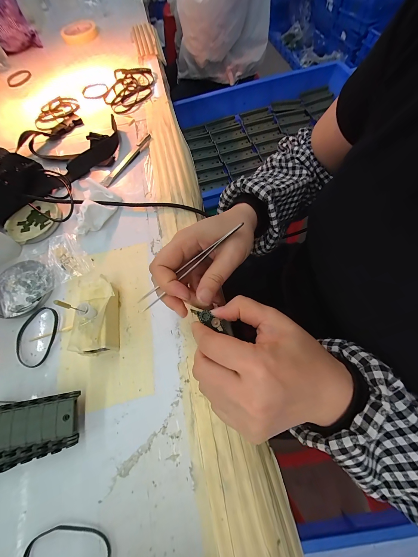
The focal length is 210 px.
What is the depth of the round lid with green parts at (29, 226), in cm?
32.7
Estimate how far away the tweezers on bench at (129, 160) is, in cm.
36.7
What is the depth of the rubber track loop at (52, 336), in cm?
25.7
